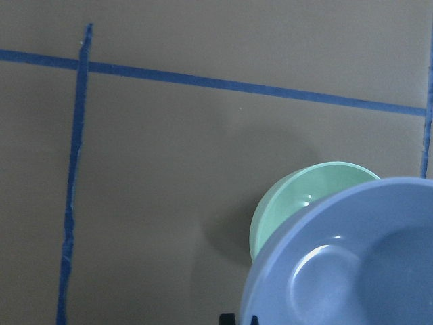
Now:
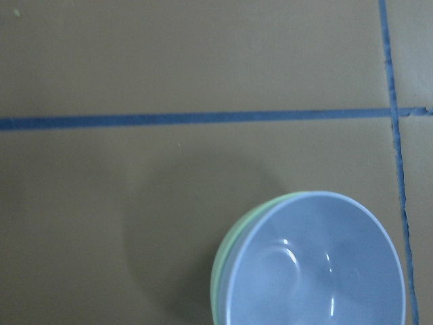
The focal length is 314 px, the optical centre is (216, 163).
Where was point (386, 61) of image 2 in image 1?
[430, 67]
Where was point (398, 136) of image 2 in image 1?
[428, 135]
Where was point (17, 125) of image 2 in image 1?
[116, 71]
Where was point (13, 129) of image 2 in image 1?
[113, 74]
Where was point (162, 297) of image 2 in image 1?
[207, 232]
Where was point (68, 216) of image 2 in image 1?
[145, 152]
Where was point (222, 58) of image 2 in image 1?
[288, 41]
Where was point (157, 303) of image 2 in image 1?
[203, 236]
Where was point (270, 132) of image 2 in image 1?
[318, 112]
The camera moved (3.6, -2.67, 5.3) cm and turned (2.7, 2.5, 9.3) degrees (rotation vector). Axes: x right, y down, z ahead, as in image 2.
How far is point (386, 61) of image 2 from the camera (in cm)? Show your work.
Same point in image 1: (430, 67)
Lens distortion: small
With the camera's turn undone = (430, 67) rotated by (-2.7, -2.5, -9.3) degrees = (391, 55)
Shift in y = 55 - 61 = -6 px, too small to triangulate
Depth: about 34.8 cm
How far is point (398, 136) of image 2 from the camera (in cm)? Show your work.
Same point in image 1: (428, 135)
Lens distortion: small
With the camera's turn undone = (428, 135) rotated by (-2.7, -2.5, -9.3) degrees = (402, 119)
Shift in y = 119 - 136 = -17 px
Pixels from centre = 119 - 163 = -44 px
Depth = (focal length * move down - pixels from centre * move ahead) / shift = (314 * (-2.67) - (-44) * 5.3) / (-17) = (-838.38 - (-233.2)) / (-17) = -605.18 / (-17) = 35.6 cm
